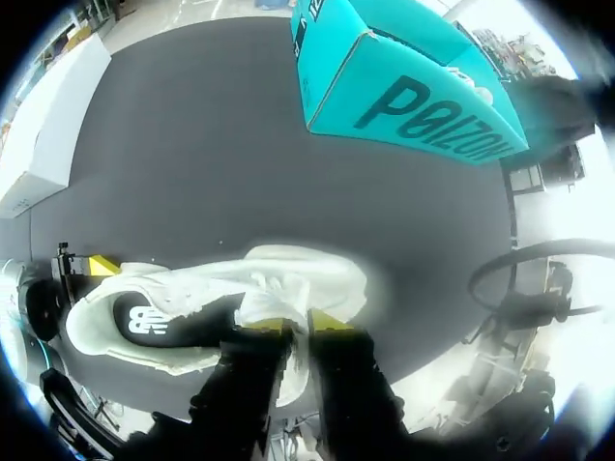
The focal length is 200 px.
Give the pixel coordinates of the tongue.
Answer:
(279, 294)

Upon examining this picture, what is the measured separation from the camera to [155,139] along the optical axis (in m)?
0.183

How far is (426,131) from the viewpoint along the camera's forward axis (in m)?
0.218

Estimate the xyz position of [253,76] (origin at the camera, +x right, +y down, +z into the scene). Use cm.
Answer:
(-7.2, -21.3, 21.6)

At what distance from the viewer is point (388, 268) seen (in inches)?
9.97

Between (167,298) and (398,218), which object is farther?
(398,218)

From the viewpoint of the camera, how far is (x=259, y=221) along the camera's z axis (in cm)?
21.5

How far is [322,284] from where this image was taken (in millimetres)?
155

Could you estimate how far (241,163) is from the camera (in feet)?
0.694

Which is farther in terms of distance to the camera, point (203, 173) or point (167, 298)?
point (203, 173)

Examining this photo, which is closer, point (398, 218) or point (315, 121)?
point (315, 121)

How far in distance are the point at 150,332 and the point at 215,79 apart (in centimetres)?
31.9

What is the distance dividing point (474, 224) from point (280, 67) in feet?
1.478

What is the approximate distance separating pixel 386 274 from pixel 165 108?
0.372m

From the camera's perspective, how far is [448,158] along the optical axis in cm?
29.8

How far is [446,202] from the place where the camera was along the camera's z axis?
0.290 m

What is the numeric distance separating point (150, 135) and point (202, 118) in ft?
0.246

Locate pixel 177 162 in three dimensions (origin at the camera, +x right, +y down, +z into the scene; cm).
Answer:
(-15.0, -7.9, 19.2)
